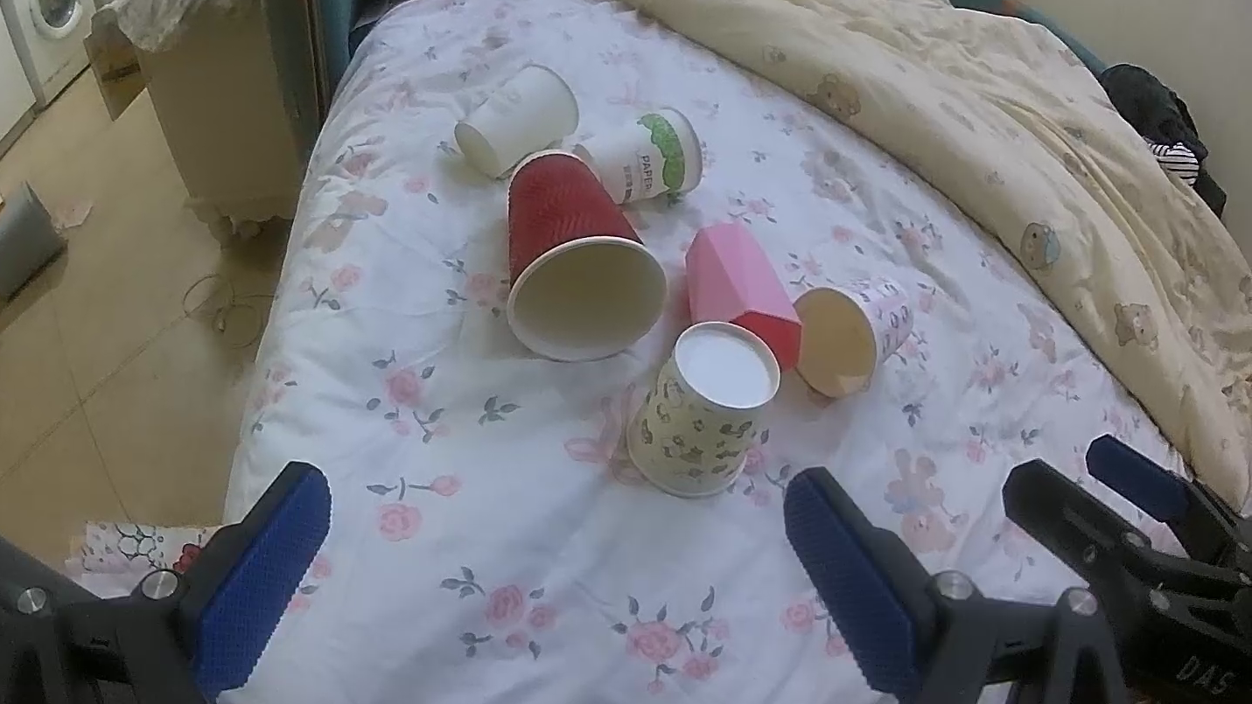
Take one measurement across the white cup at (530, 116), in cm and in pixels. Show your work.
Real span ≈ 9.9 cm
Opposite edges: (469, 164), (569, 87)
Apparent span = √((569 − 469)² + (164 − 87)²) = 126 px
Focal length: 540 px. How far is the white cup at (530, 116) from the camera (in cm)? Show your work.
Depth = focal length × real span / apparent span = 540 × 9.9 / 126 = 42.4 cm
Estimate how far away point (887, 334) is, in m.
0.282
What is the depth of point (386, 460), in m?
0.256
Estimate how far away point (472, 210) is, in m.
0.388
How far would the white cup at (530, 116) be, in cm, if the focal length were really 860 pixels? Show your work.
Depth = focal length × real span / apparent span = 860 × 9.9 / 126 = 67.6 cm
